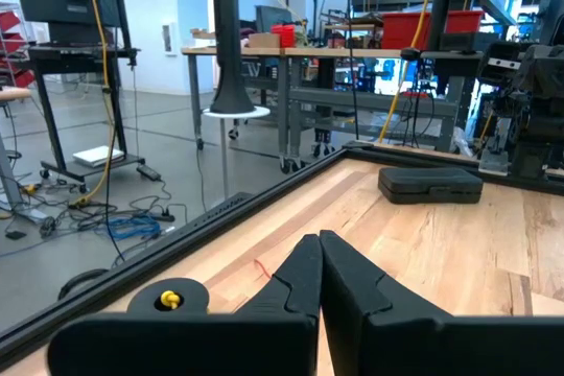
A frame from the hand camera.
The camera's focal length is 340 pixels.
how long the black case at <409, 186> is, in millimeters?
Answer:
167 mm
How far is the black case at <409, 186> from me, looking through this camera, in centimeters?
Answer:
55.5 cm
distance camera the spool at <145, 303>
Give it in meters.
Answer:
0.286 m
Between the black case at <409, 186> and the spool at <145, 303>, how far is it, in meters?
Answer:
0.431 m
